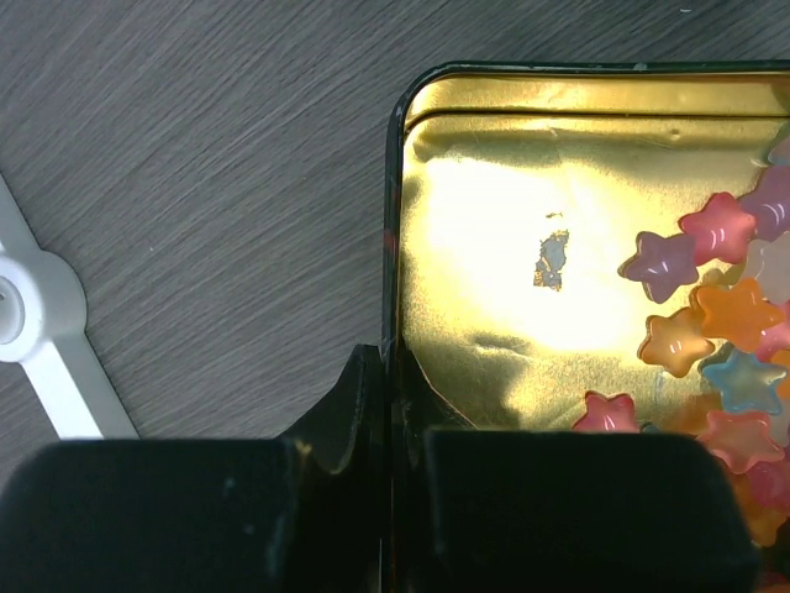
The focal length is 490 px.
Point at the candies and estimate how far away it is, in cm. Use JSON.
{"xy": [716, 309], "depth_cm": 14.5}
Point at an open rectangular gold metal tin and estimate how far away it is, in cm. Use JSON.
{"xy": [519, 248], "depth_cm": 15.3}
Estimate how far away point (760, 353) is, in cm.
14.4
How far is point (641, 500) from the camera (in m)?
0.03
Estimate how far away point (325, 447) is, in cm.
7.5
